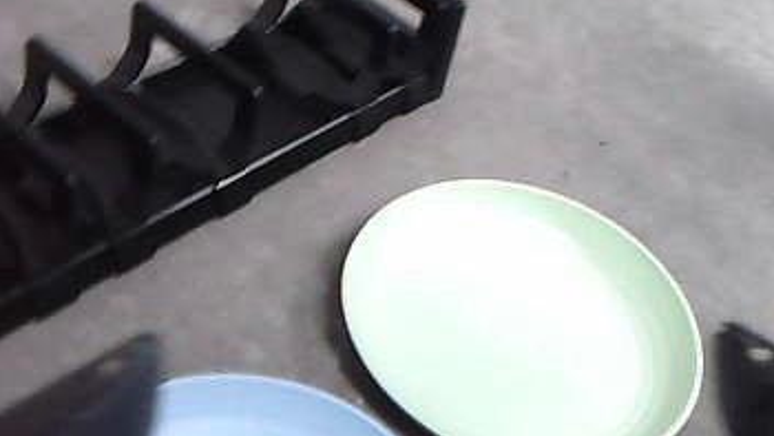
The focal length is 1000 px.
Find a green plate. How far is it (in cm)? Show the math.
Pixel: (514, 317)
Endpoints: (355, 244), (689, 411)
Apparent size = √((689 − 355)² + (411 − 244)²) = 373 px
True size ≈ 20.0 cm
Distance from the camera = focal length × true size / apparent size = 1000 × 20.0 / 373 = 53.6 cm
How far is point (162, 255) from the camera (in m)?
0.544
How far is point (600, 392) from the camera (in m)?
0.539
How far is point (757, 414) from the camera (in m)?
0.119
